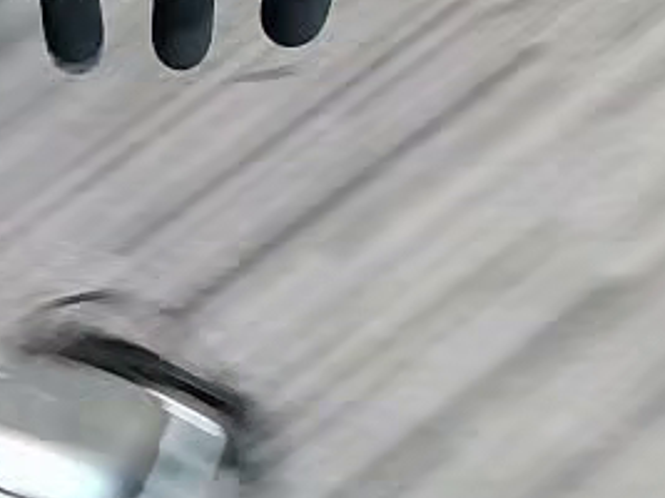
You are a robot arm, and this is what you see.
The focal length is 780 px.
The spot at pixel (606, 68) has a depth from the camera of 72.4 cm.
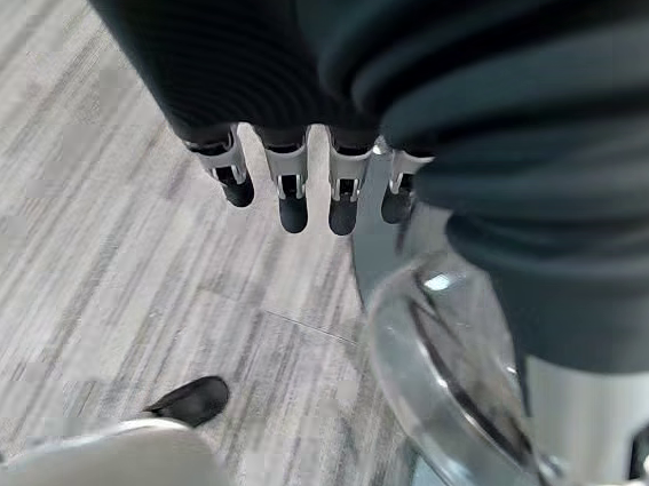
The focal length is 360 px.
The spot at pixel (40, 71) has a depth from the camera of 65.9 cm.
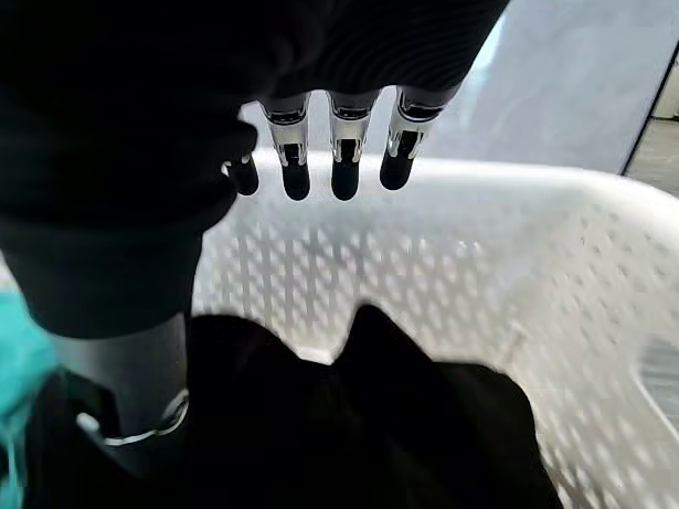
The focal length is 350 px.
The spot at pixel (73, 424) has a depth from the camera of 10.2 cm.
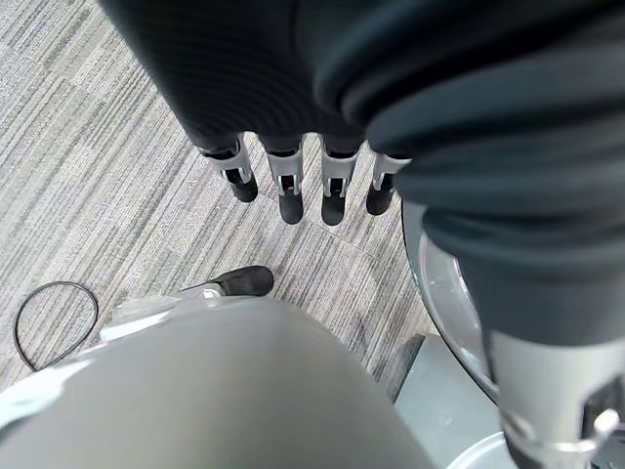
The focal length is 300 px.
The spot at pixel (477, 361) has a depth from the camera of 28.6 cm.
